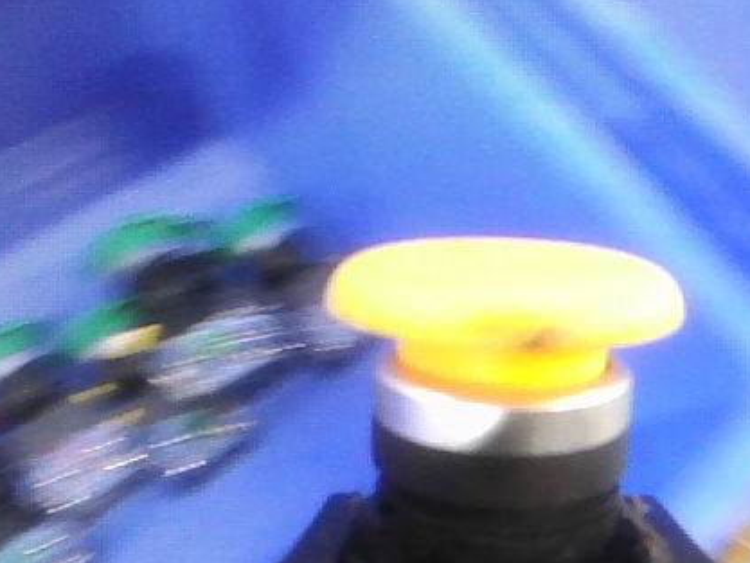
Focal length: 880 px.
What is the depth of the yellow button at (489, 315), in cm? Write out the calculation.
Physical size: about 3.7 cm
Opposite edges: (337, 315), (682, 315)
Size in pixels = 682 - 337 = 345 px
Distance = focal length * physical size / size in pixels = 880 * 3.7 / 345 = 9.4 cm
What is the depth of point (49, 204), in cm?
38.5
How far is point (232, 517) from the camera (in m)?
0.352
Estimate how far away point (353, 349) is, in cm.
36.9
